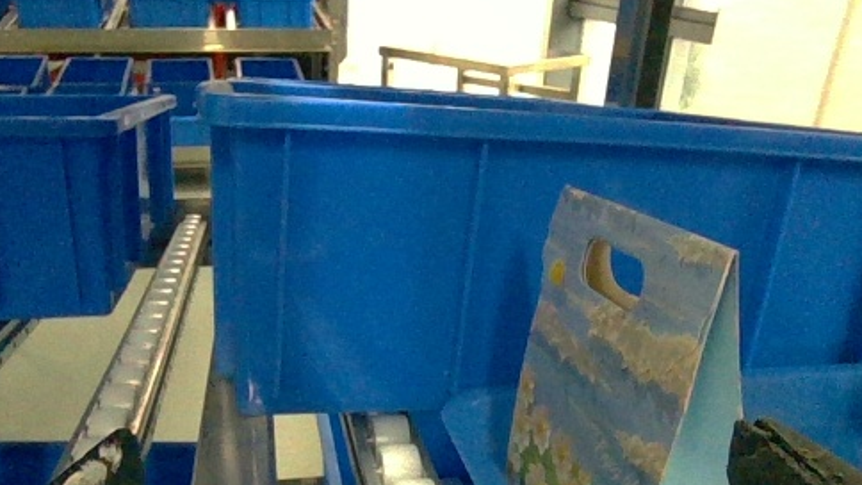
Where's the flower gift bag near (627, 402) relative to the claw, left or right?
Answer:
Right.
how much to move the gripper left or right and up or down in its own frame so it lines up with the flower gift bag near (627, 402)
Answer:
7.9 centimeters right and 9.3 centimeters down.
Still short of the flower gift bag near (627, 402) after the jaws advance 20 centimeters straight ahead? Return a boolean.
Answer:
False
